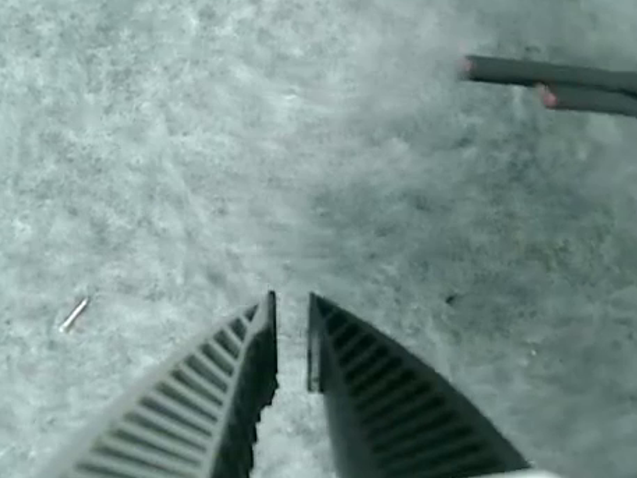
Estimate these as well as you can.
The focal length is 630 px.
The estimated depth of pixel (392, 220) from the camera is 12 centimeters.
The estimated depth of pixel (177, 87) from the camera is 13 centimeters.
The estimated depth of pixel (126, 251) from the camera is 13 centimeters.
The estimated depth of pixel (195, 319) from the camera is 13 centimeters.
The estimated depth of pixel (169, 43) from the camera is 12 centimeters.
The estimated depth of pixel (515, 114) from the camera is 12 centimeters.
